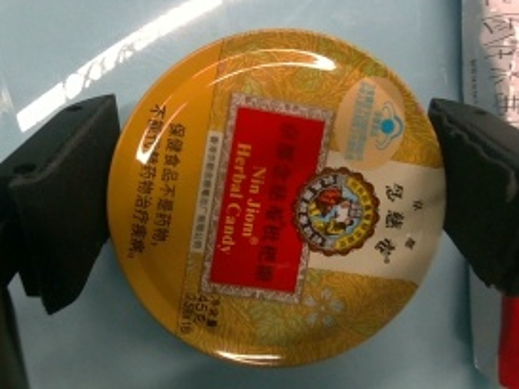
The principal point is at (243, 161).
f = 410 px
Tell me the x, y and z of the red label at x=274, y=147 as seen from the camera, in inches, with x right, y down, z forward.
(0.2, -0.1, 2.9)

